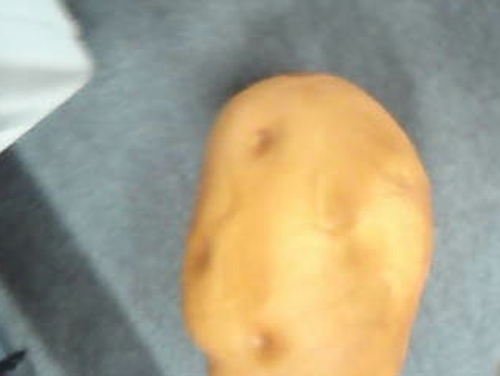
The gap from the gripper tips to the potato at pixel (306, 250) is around 3.7 cm.
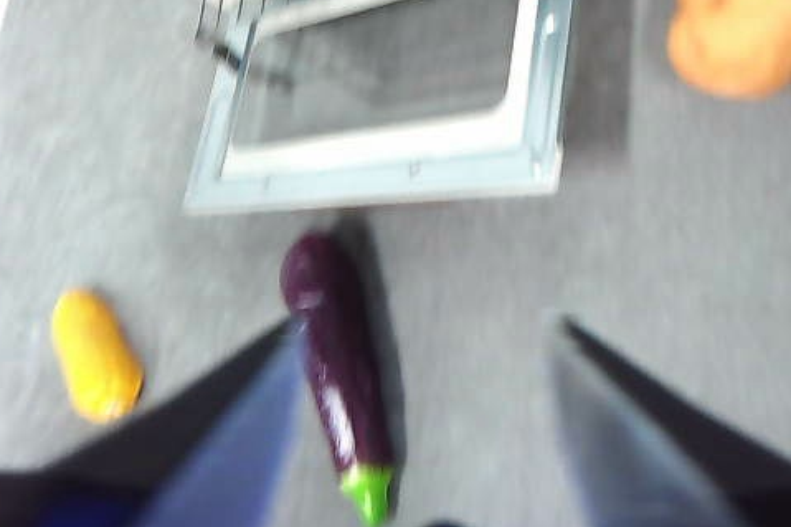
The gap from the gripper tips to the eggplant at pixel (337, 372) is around 30.3 cm.
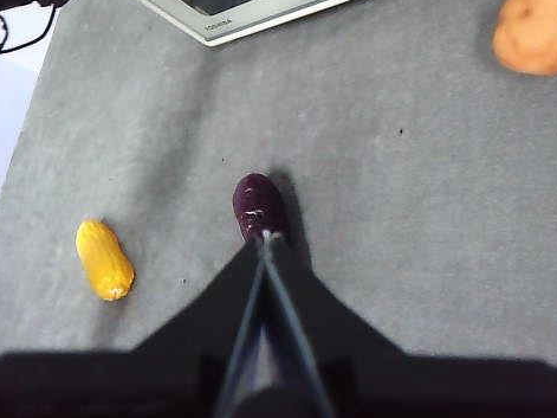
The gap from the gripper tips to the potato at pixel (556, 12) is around 31.0 cm.
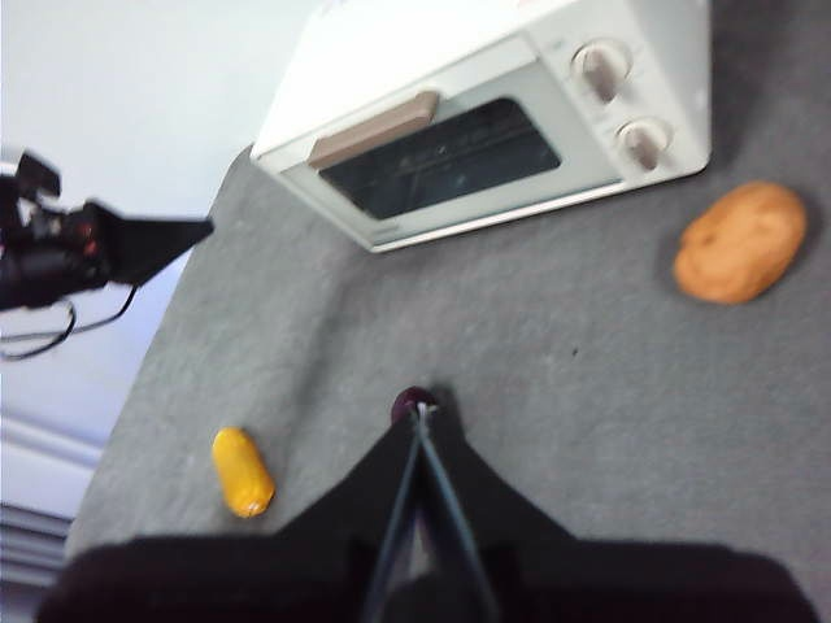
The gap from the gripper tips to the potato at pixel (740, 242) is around 32.7 cm.
